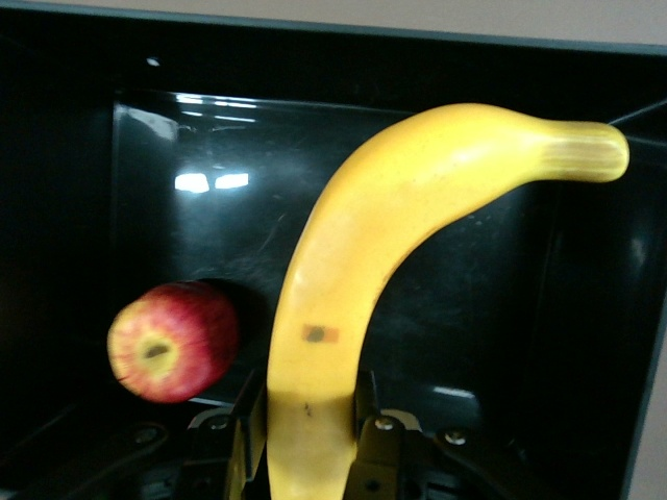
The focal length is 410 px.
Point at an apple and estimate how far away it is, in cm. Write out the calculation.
Pixel: (172, 343)
Edge pixels: (143, 296), (206, 387)
Apparent size = sqrt((206 - 143)^2 + (387 - 296)^2) = 111 px
True size ≈ 6.3 cm
Depth = focal length * true size / apparent size = 410 * 6.3 / 111 = 23.3 cm
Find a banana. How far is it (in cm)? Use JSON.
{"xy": [434, 167], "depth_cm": 11.9}
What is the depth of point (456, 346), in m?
0.27
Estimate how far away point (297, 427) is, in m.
0.13
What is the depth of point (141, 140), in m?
0.27
